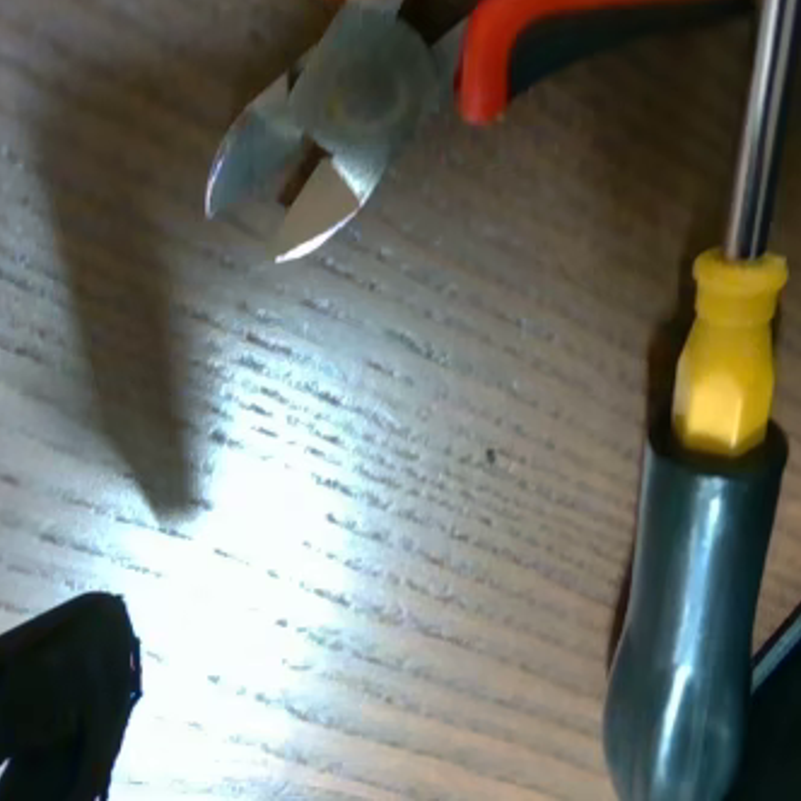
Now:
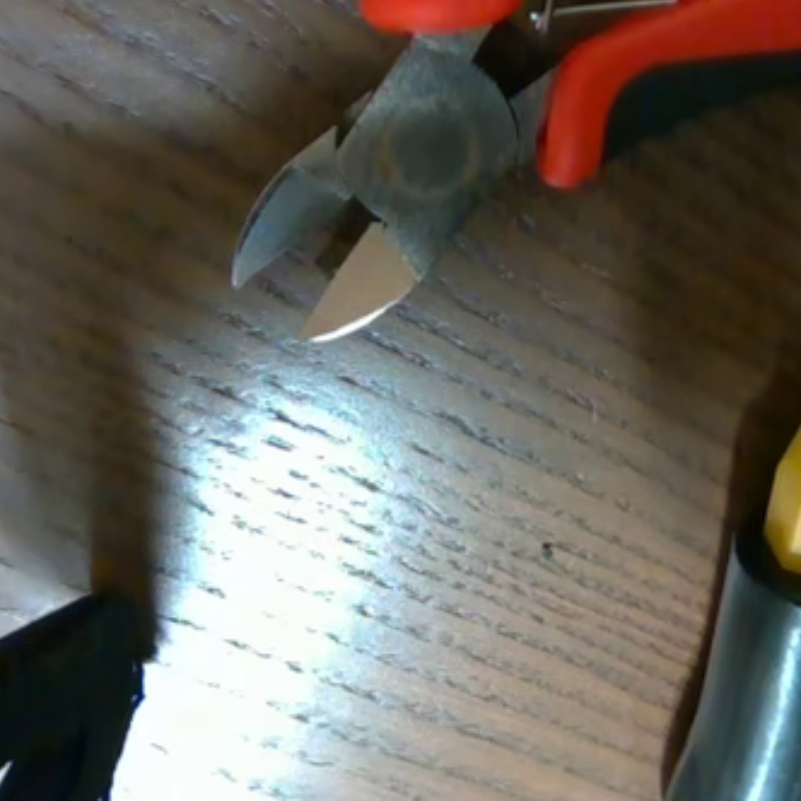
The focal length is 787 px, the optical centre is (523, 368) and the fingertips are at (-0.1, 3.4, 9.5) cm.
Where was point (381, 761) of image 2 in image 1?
[353, 663]
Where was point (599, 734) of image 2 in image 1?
[548, 632]
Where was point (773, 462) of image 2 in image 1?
[674, 361]
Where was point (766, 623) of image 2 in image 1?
[676, 505]
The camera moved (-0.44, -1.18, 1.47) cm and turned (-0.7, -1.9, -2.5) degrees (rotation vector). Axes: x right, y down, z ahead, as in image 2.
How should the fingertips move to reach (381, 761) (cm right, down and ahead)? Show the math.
Match in image 1: (353, 663)
Lens distortion: small
Without the rotation = (353, 663) rotated by (0.7, 1.9, 2.5) degrees = (368, 643)
Shift in y = 643 - 761 = -118 px
Pixels from centre = 643 - 368 = 275 px
Depth = (focal length * move down - pixels from centre * move ahead) / shift = (787 * (-1.18) - 275 * 1.47) / (-118) = (-928.66 - 404.25) / (-118) = -1332.91 / (-118) = 11.3 cm
Right of the camera = (x - centre x) * depth / focal length = (381 - 523) * 11.3 / 787 = -2.0 cm
Down from the camera = (y - centre y) * depth / focal length = (761 - 368) * 11.3 / 787 = 5.6 cm
Offset = (right, down, depth) - fingertips = (-2.0, 5.6, 11.3) - (-0.1, 3.4, 9.5) = (-1.9, 2.2, 1.8) cm
Would closing now pinch that exact spot? no
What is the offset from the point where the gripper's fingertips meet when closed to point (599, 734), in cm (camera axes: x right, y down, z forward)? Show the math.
Match in image 1: (548, 632)
Lens distortion: small
Without the rotation = (548, 632) rotated by (0.7, 1.9, 2.5) degrees = (563, 623)
Shift in y = 623 - 734 = -111 px
Pixels from centre = 623 - 368 = 255 px
Depth = (focal length * move down - pixels from centre * move ahead) / shift = (787 * (-1.18) - 255 * 1.47) / (-111) = (-928.66 - 374.85) / (-111) = -1303.51 / (-111) = 11.7 cm
Right of the camera = (x - centre x) * depth / focal length = (599 - 523) * 11.7 / 787 = 1.1 cm
Down from the camera = (y - centre y) * depth / focal length = (734 - 368) * 11.7 / 787 = 5.4 cm
Offset = (right, down, depth) - fingertips = (1.1, 5.4, 11.7) - (-0.1, 3.4, 9.5) = (1.2, 2.0, 2.2) cm
Would closing now pinch that exact spot? no
